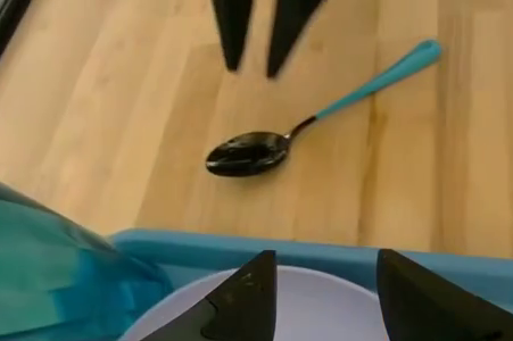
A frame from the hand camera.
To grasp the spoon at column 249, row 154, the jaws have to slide left.
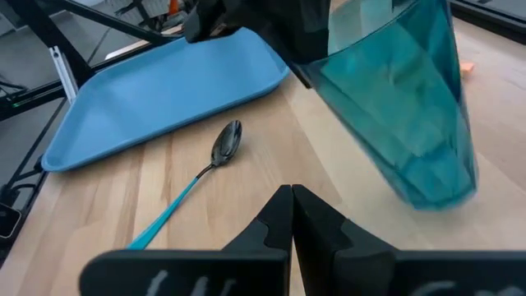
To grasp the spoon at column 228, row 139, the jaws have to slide left.
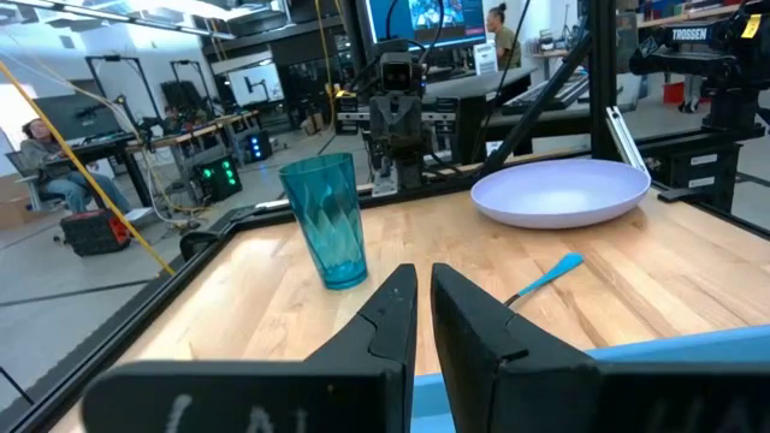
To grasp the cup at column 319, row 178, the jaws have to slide left.
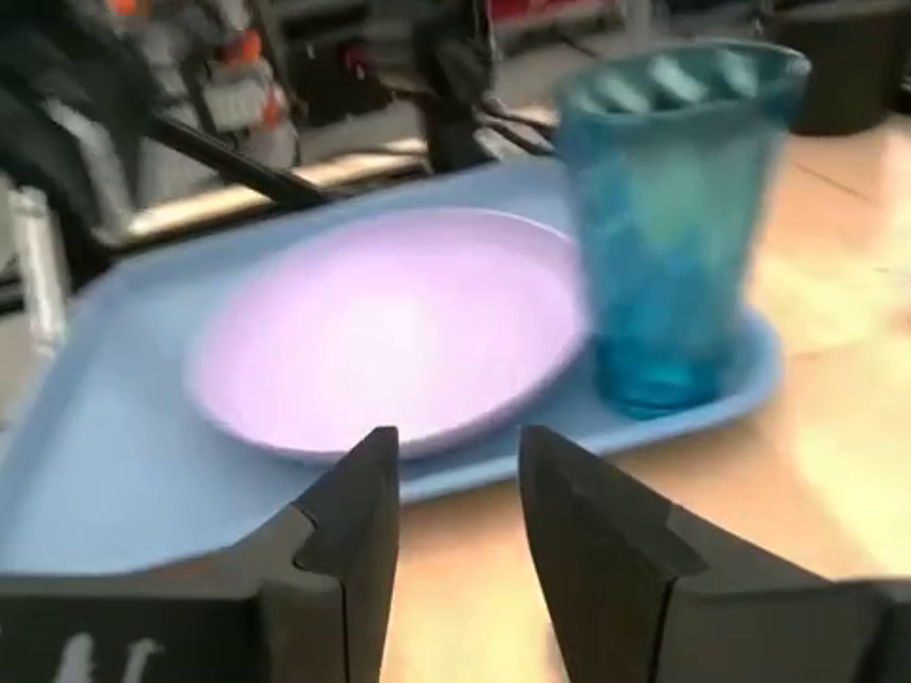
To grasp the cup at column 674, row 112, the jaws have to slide right.
